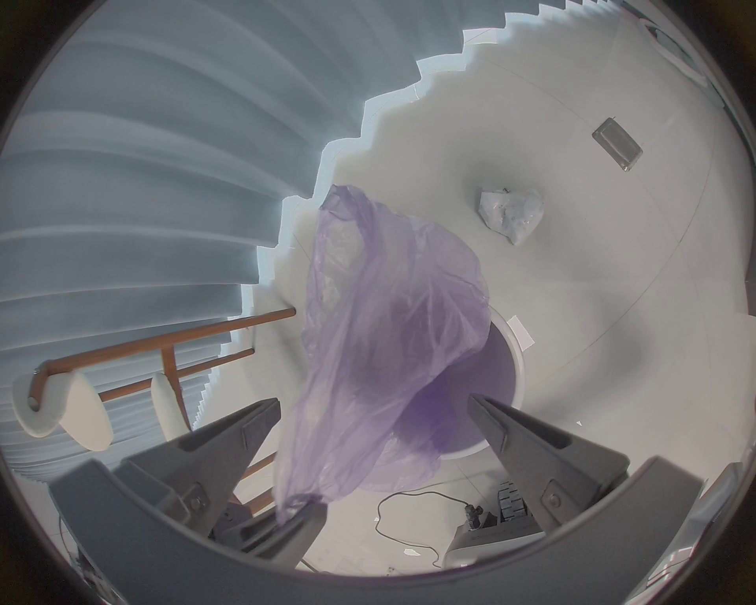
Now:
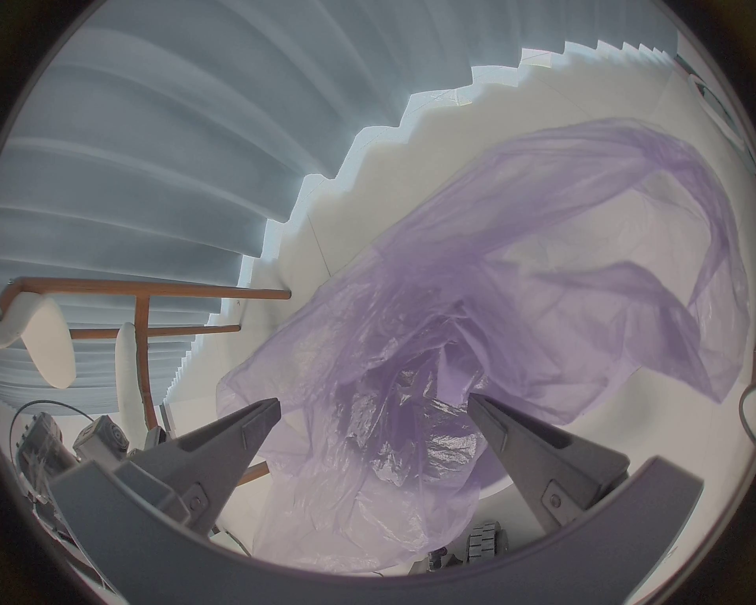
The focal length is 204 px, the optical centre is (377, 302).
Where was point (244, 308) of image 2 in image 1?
[253, 332]
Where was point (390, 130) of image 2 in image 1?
[352, 141]
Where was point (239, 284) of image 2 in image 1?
[243, 311]
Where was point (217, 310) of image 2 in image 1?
[228, 339]
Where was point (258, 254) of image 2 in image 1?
[256, 281]
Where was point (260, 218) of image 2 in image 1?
[250, 247]
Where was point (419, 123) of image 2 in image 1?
[378, 128]
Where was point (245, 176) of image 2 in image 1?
[229, 214]
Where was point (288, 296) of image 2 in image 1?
[293, 312]
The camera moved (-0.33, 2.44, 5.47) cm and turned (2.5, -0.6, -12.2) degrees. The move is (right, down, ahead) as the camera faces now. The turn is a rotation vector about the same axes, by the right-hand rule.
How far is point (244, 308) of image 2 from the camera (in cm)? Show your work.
Same point in image 1: (253, 332)
Lens distortion: too large to triangulate
Depth by eye ~ 71.8 cm
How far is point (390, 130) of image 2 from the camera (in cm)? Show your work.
Same point in image 1: (352, 141)
Lens distortion: too large to triangulate
Depth by eye ~ 47.0 cm
